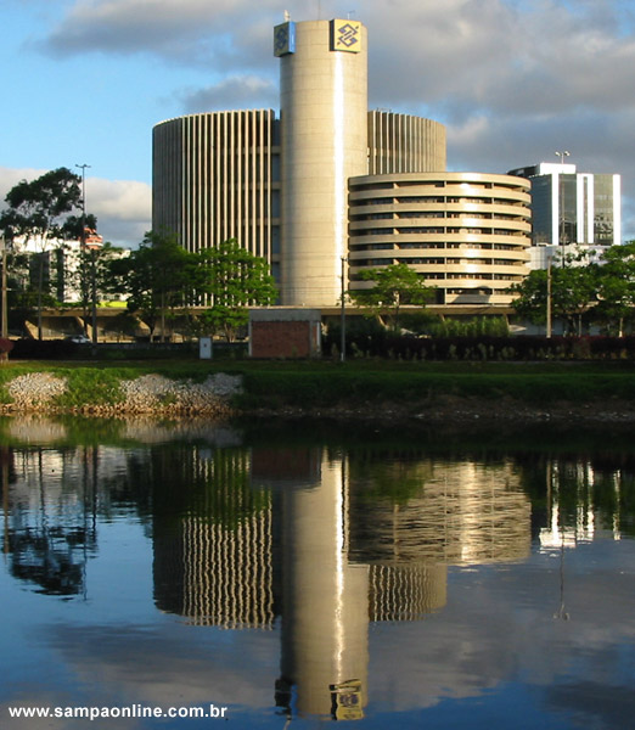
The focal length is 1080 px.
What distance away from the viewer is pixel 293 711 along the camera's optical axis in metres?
11.3

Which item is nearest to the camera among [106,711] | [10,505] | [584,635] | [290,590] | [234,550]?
[106,711]

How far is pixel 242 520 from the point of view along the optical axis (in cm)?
2222

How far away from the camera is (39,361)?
71.4 m

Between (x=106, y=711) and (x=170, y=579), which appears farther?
(x=170, y=579)

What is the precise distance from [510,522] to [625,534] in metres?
2.34

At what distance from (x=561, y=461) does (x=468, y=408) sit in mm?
17996

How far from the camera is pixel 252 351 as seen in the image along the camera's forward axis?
73.3 metres

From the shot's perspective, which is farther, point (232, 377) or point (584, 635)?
point (232, 377)

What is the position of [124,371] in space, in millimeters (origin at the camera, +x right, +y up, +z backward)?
(-10069, -349, -56500)

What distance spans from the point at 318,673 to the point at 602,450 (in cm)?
2626

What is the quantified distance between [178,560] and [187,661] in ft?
18.5

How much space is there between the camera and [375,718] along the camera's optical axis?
11062 mm

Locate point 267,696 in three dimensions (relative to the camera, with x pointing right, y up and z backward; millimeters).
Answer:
(-542, -3560, -11617)

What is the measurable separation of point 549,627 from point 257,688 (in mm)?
4258

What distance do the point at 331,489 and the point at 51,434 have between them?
740 inches

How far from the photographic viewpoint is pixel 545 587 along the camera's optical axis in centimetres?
1625

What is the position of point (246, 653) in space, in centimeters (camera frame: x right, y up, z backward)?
(-86, -348, -1302)

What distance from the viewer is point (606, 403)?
50.9 meters

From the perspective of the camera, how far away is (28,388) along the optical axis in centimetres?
5688

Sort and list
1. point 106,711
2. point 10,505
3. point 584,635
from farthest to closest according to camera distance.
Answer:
point 10,505
point 584,635
point 106,711

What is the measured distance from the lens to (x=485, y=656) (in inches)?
506

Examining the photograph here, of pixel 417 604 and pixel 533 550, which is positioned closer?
pixel 417 604
